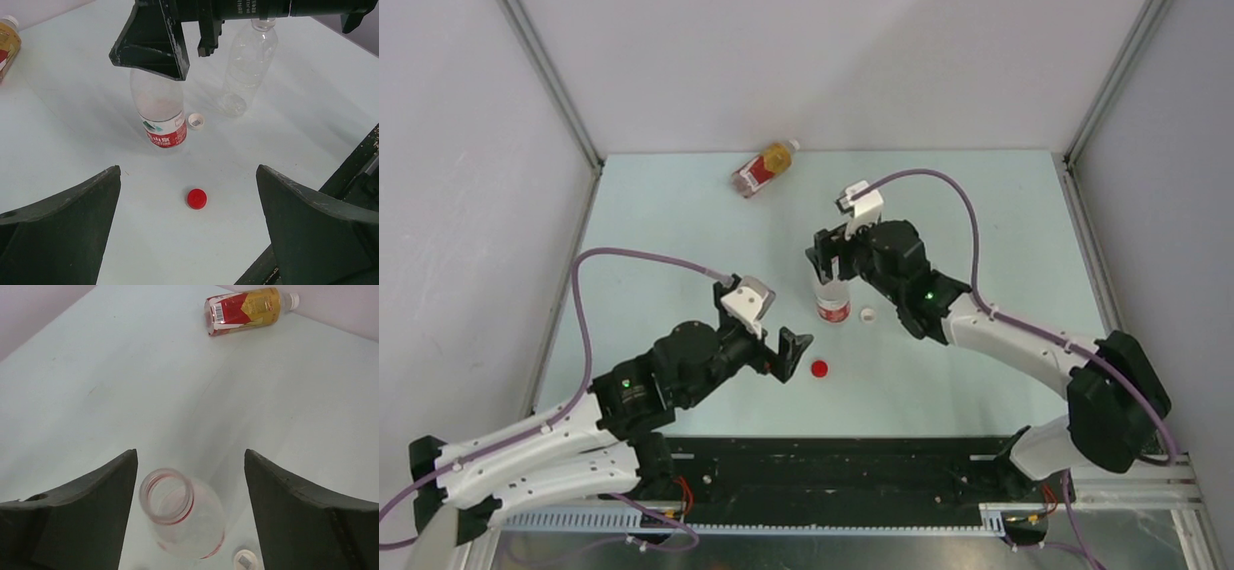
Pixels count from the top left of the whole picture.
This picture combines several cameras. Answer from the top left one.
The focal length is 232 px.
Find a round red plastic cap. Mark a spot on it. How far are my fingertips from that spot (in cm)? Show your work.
Where the fingertips would meet: at (188, 171), depth ≈ 14.9 cm
Round red plastic cap: at (196, 198), depth ≈ 37.4 cm
Forward = object depth - fingertip depth = 37.4 - 14.9 = 22.5 cm
Right of the fingertips ≈ 1.0 cm
Down from the fingertips ≈ 7.0 cm
Total distance = sqrt(forward^2 + right^2 + down^2) = sqrt(22.5^2 + 1.0^2 + 7.0^2) = 23.6 cm
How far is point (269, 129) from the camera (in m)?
0.451
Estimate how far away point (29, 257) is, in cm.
6.6
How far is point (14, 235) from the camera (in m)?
0.061
